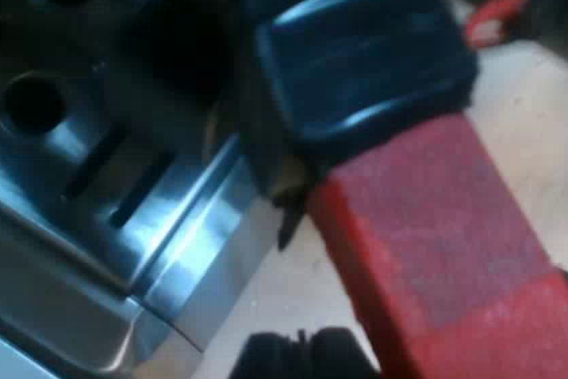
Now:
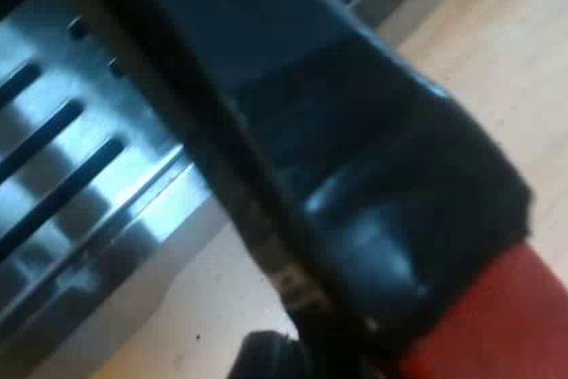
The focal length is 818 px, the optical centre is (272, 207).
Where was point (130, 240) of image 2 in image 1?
hidden
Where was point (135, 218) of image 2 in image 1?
hidden
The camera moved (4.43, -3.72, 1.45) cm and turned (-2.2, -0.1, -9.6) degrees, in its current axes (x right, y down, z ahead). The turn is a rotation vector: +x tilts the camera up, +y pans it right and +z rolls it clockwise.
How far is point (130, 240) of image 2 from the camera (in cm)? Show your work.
Same point in image 1: hidden, so can't triangulate
Depth by eye ≈ 23.0 cm
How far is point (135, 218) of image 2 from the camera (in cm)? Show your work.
Same point in image 1: hidden, so can't triangulate
Depth by eye ≈ 23.0 cm
